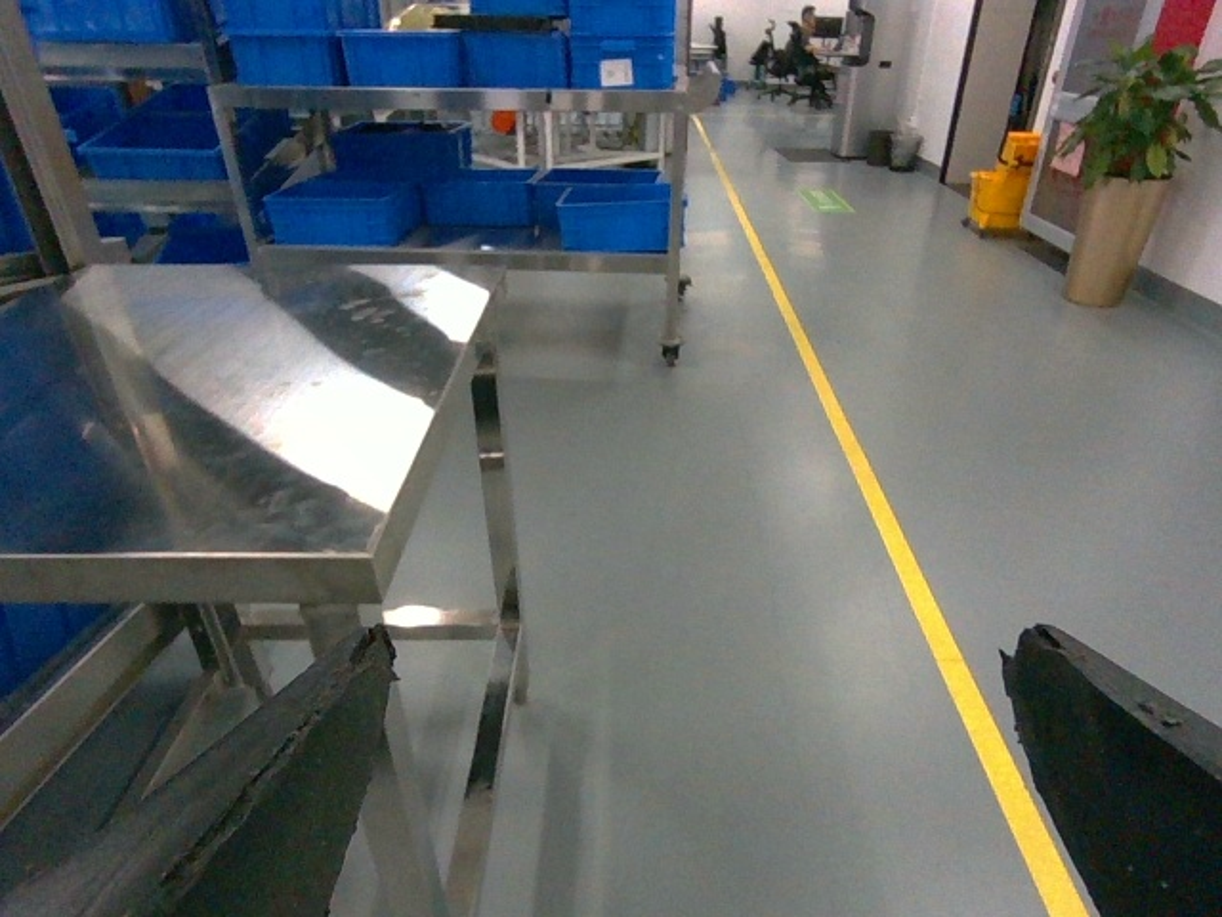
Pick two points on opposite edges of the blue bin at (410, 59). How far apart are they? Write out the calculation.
Actual size ≈ 34.9 cm
Endpoints: (346, 59), (461, 59)
Size in the image = 461 - 346 = 115 px
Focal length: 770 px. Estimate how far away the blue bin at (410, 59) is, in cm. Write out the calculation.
Depth = focal length * actual size / size in the image = 770 * 34.9 / 115 = 233.7 cm
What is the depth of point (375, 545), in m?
0.472
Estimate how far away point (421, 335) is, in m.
0.790
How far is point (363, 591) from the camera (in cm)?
47.4
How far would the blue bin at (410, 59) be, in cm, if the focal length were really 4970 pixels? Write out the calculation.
Depth = focal length * actual size / size in the image = 4970 * 34.9 / 115 = 1508.3 cm
